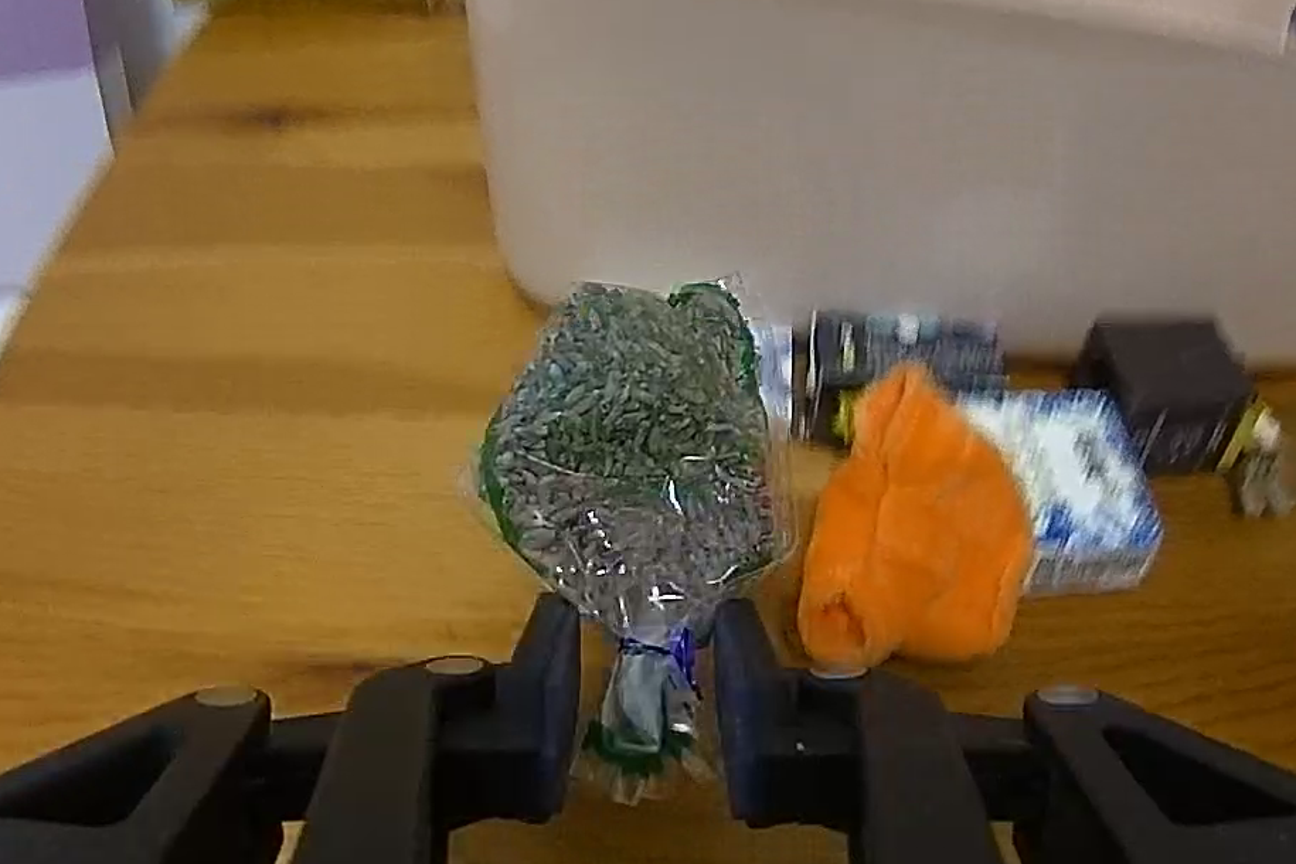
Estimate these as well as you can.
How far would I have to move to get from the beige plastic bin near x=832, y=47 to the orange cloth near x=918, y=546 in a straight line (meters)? 0.107 m.
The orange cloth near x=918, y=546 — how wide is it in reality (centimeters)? 4.7 cm.
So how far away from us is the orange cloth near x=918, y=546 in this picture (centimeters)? 21.2 cm.
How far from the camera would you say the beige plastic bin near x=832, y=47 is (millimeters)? 220 mm.
